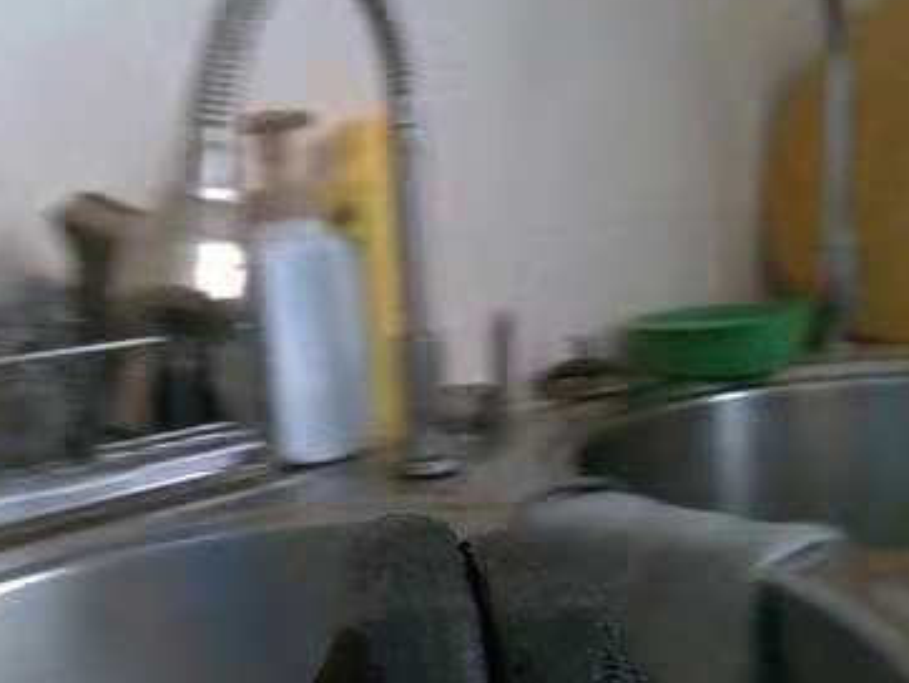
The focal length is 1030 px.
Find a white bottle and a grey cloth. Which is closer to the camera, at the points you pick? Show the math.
White bottle: at (305, 262), depth ≈ 53.8 cm
Grey cloth: at (674, 568), depth ≈ 39.6 cm
Compare the depths: 39.6 < 53.8
Answer: grey cloth
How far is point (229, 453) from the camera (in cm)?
51.5
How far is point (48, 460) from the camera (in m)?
0.471
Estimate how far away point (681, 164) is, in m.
0.830
